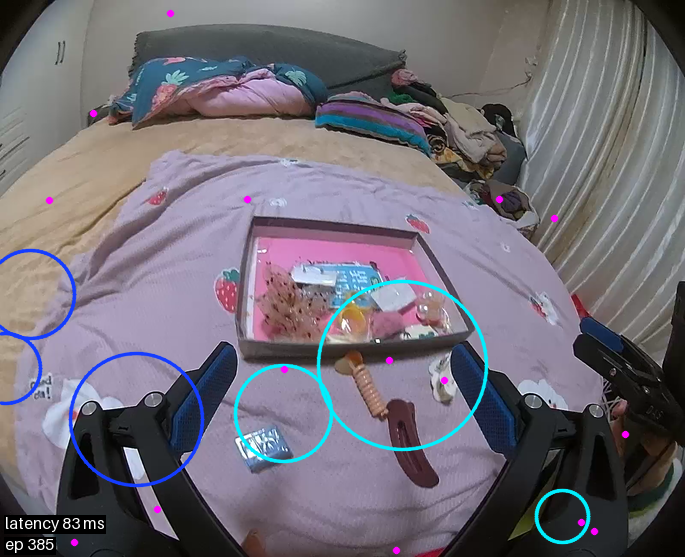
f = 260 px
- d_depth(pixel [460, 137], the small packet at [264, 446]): 136 cm
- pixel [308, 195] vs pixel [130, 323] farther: pixel [308, 195]
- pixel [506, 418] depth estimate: 6 cm
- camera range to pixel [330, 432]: 23 cm
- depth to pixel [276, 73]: 102 cm
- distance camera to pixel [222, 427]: 20 cm
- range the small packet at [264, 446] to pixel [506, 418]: 20 cm
